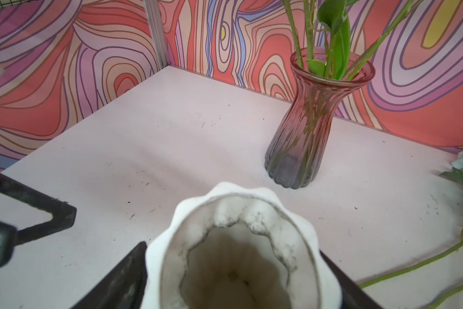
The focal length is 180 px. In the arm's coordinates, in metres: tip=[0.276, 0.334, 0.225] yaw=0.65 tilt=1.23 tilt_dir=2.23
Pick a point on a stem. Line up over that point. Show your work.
Stem: at (378, 279)
Where the gripper would land: (223, 301)
Gap right in the picture ≈ 0.227 m
Gap up in the picture ≈ 0.021 m
Picture right, in the arm's axes = (cos(yaw), sin(yaw)) = (cos(0.65), sin(0.65)) = (0.796, 0.605)
Picture up, in the arm's axes = (-sin(yaw), cos(yaw)) = (-0.605, 0.796)
Move = gap right · picture right + gap up · picture up = 0.227 · (0.796, 0.605) + 0.021 · (-0.605, 0.796) = (0.168, 0.154) m
Target = tip + move = (0.276, 0.334) + (0.168, 0.154) = (0.444, 0.488) m
Length of the move = √(0.168² + 0.154²) = 0.228 m
Lined up before moving (within 0.02 m)? 0.228 ≥ 0.02, so no
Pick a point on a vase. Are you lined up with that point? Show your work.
Vase: at (295, 151)
Where the gripper would land: (223, 301)
Gap right in the picture ≈ 0.122 m
Gap up in the picture ≈ 0.171 m
Picture right, in the arm's axes = (cos(yaw), sin(yaw)) = (cos(0.65), sin(0.65)) = (0.796, 0.605)
Picture up, in the arm's axes = (-sin(yaw), cos(yaw)) = (-0.605, 0.796)
Move = gap right · picture right + gap up · picture up = 0.122 · (0.796, 0.605) + 0.171 · (-0.605, 0.796) = (-0.006, 0.210) m
Target = tip + move = (0.276, 0.334) + (-0.006, 0.210) = (0.270, 0.544) m
Length of the move = √((-0.006)² + 0.210²) = 0.210 m
Lined up (within 0.02 m)? 0.210 ≥ 0.02, so no
